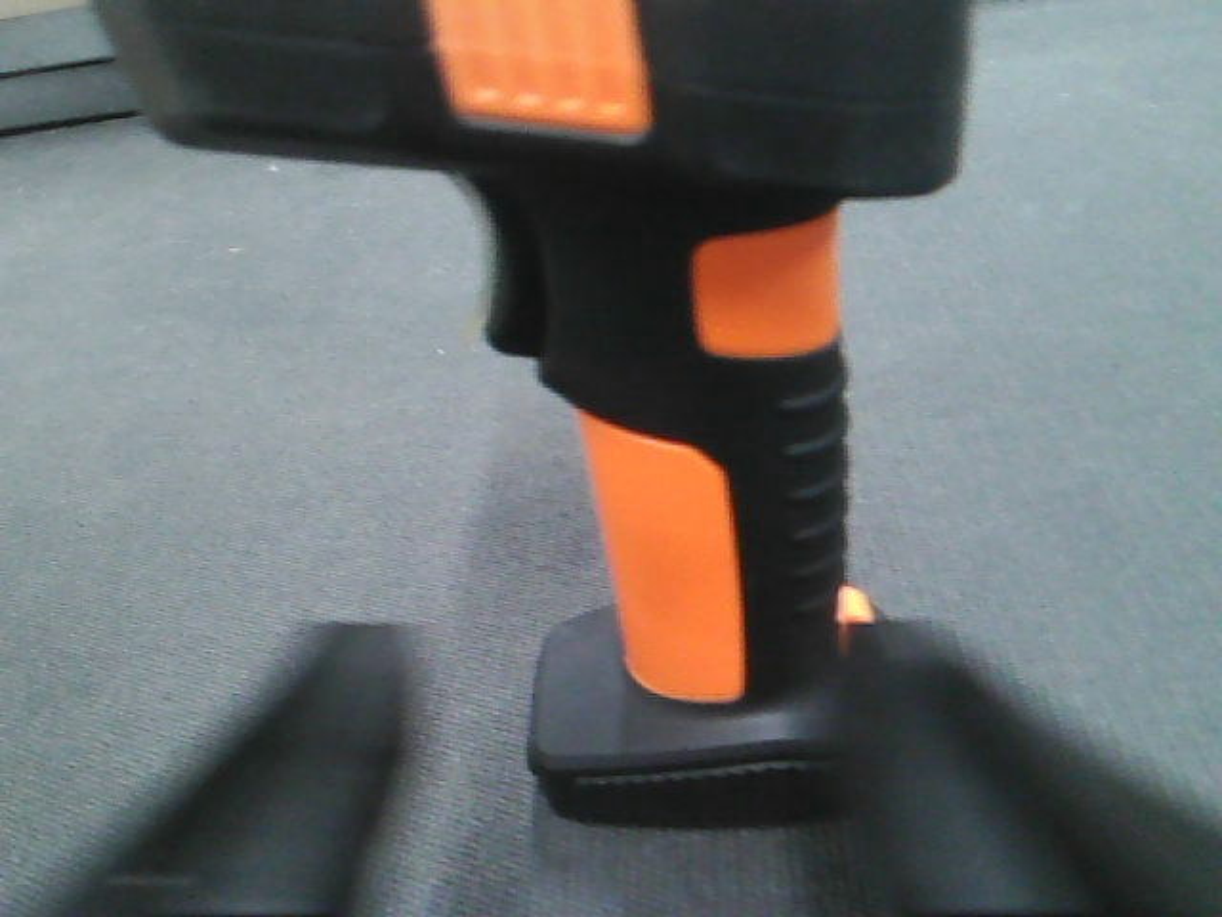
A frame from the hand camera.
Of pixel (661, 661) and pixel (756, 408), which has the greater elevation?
Pixel (756, 408)
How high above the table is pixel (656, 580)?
8.5cm
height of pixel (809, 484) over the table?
10.1cm
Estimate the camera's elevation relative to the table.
17.0cm
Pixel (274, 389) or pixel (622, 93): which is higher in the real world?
Pixel (622, 93)
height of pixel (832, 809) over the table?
3.8cm
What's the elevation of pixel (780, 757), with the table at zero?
5.3cm
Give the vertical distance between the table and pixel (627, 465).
10.5cm
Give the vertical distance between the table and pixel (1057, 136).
0.0cm
